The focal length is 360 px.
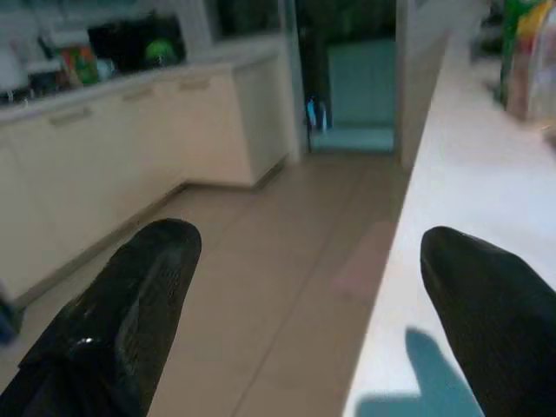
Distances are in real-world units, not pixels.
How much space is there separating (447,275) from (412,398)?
0.104 m

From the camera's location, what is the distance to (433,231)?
3.95 inches

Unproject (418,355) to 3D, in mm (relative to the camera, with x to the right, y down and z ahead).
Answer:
(70, 76, 178)

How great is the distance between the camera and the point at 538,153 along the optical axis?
0.362m

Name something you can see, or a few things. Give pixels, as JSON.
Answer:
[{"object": "floor", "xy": [287, 261]}]

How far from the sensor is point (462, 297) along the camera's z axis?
7.9 centimetres

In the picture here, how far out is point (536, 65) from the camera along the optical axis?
0.393 m

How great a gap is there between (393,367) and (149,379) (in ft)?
0.460

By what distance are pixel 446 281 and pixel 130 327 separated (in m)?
0.071

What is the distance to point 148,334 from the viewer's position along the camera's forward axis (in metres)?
0.069

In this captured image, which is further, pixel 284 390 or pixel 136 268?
pixel 284 390

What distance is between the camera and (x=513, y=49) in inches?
16.87

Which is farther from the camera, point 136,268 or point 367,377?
point 367,377

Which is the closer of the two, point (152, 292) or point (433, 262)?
point (152, 292)

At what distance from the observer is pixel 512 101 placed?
44.1 centimetres

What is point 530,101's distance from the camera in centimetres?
41.2

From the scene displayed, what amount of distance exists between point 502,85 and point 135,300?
56.7 centimetres

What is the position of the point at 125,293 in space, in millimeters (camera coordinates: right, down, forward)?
(-28, 16, 64)
